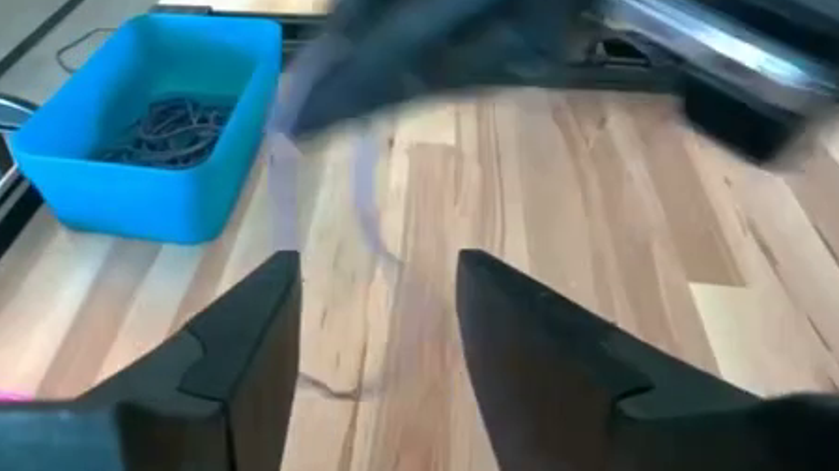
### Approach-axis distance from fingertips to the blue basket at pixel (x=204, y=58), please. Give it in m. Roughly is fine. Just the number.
0.40

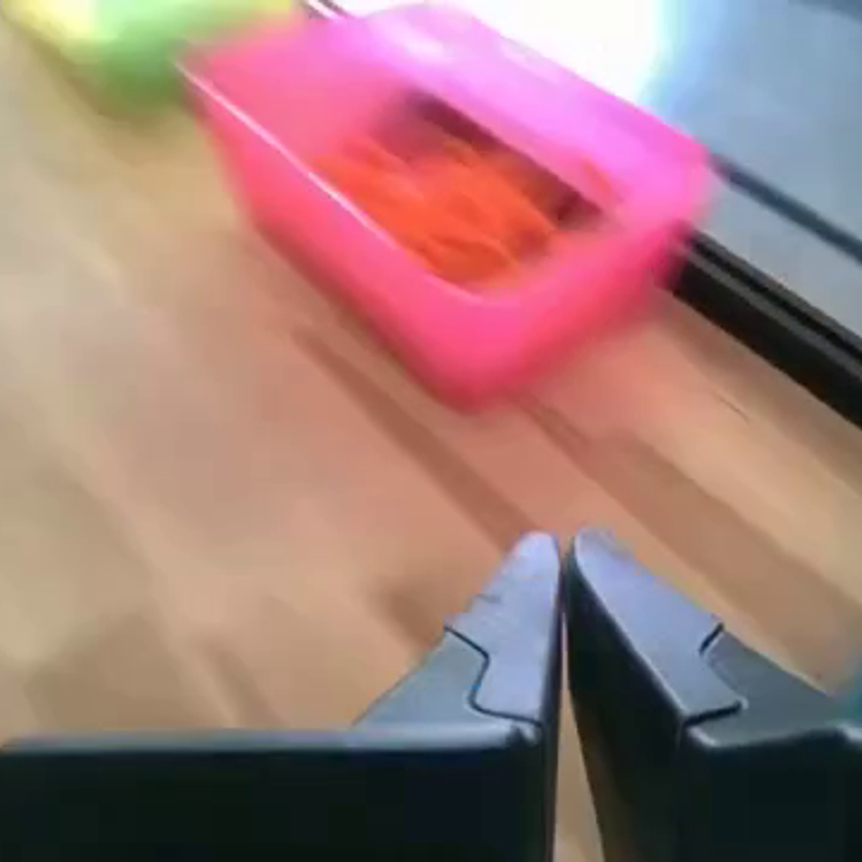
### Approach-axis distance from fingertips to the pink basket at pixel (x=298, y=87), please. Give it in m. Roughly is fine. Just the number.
0.28

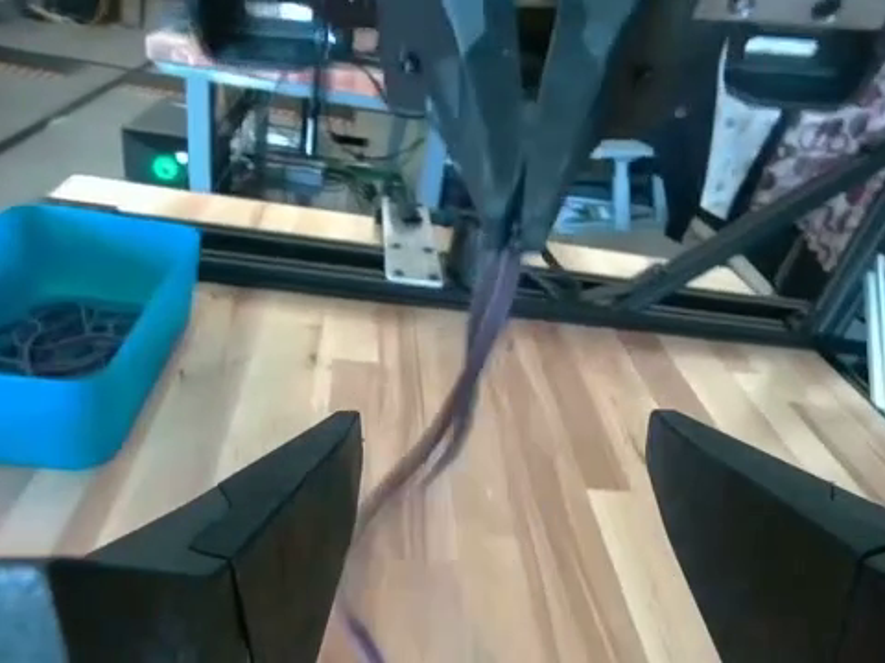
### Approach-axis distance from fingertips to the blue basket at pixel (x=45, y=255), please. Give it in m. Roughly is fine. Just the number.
0.32

